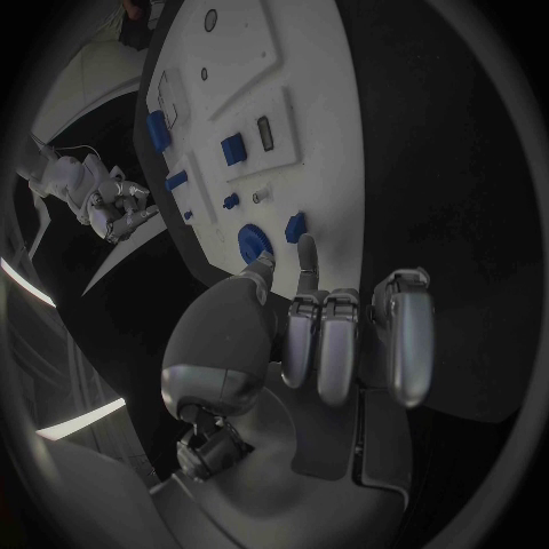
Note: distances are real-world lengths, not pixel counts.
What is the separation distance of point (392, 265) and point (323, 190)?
8.1 cm

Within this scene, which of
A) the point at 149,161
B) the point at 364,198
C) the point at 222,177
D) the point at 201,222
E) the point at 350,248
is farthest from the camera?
the point at 149,161

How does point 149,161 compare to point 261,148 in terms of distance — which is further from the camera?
point 149,161

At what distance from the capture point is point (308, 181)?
121 millimetres

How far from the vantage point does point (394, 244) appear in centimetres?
10.4

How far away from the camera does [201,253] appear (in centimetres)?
40.8

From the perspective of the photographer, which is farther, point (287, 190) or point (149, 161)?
point (149, 161)

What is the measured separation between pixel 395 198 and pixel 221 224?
0.244 meters

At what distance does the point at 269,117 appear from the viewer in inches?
3.87

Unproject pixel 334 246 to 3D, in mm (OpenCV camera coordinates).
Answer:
(55, -22, 140)

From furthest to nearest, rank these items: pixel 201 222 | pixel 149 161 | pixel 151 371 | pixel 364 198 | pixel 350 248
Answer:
pixel 151 371 > pixel 149 161 > pixel 201 222 > pixel 350 248 > pixel 364 198

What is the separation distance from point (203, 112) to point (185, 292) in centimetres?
141.2

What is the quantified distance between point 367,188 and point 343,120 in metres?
0.043

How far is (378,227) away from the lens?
107 millimetres

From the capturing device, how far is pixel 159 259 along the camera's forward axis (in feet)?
3.700

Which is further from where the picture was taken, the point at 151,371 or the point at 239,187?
the point at 151,371

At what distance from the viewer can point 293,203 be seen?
0.143 metres

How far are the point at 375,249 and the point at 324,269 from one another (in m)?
0.058

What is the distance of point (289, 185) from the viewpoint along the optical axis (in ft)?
0.441

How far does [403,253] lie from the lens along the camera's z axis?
0.334 ft

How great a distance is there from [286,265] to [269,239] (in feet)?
0.115

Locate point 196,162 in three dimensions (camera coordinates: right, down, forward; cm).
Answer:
(-12.4, -13.8, 19.6)

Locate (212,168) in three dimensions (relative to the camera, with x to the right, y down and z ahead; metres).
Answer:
(-0.089, -0.118, 0.185)
